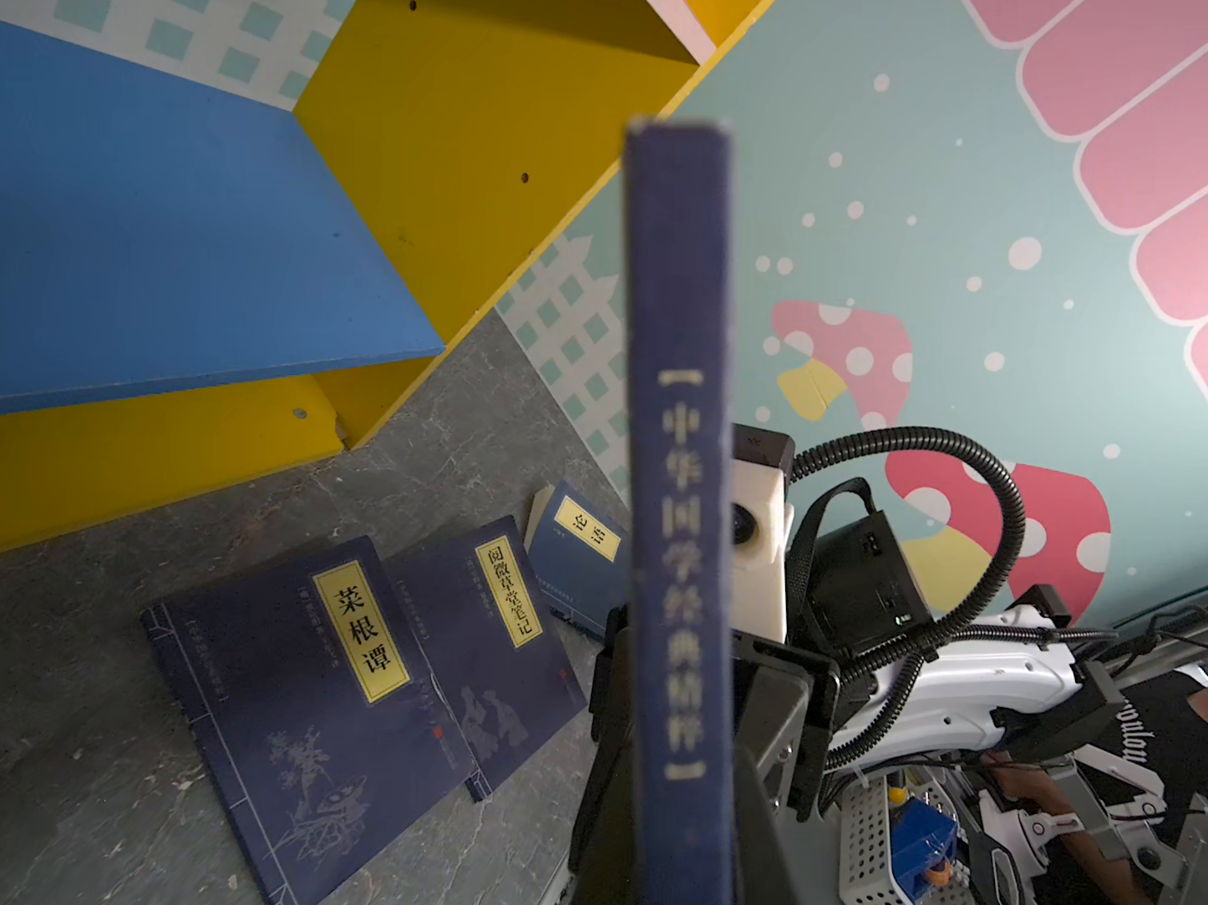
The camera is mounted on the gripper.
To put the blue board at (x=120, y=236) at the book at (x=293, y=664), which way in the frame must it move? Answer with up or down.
down

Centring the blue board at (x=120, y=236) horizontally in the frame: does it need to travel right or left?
right

